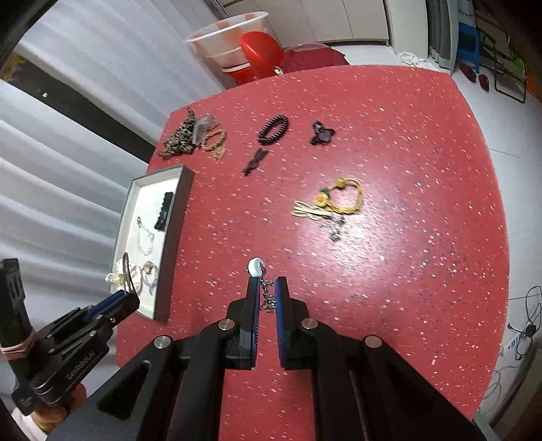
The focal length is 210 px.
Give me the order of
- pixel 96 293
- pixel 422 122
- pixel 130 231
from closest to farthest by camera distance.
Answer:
pixel 422 122 → pixel 130 231 → pixel 96 293

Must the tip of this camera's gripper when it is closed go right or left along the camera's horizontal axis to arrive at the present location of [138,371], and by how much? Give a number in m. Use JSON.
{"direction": "left", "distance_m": 0.043}

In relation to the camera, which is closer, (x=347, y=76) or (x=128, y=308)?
(x=128, y=308)

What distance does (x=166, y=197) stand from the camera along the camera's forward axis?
1.289ft

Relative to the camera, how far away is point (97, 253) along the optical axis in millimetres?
511

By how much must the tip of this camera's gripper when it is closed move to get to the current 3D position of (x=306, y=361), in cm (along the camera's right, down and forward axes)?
(1.4, 1.0, -6.5)

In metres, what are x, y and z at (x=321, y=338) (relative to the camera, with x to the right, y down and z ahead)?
(0.021, 0.039, 0.067)

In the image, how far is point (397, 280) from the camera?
0.203 m

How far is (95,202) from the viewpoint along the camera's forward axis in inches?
19.34

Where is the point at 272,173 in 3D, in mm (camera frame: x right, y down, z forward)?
(12, -90, 311)

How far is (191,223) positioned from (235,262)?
0.119m

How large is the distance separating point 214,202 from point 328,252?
20.5 cm

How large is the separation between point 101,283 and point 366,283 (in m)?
0.741

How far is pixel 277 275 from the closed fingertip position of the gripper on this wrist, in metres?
0.141

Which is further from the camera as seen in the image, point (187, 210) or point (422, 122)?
point (187, 210)

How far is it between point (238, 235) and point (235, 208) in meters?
0.044

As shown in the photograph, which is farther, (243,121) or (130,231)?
(130,231)

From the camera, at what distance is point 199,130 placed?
0.396m

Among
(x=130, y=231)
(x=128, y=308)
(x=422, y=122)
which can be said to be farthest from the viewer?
(x=130, y=231)

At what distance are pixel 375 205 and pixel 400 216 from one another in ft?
0.119

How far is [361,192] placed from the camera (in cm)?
24.7

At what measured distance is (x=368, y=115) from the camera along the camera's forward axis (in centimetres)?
26.6

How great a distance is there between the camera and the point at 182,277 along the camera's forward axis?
33.5cm

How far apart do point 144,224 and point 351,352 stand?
472mm

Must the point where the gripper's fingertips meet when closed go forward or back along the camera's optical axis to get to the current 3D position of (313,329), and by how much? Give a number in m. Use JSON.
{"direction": "back", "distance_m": 0.056}

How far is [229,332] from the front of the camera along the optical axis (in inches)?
2.85

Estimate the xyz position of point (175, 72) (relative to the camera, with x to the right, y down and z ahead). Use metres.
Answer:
(-0.404, -0.730, 0.685)
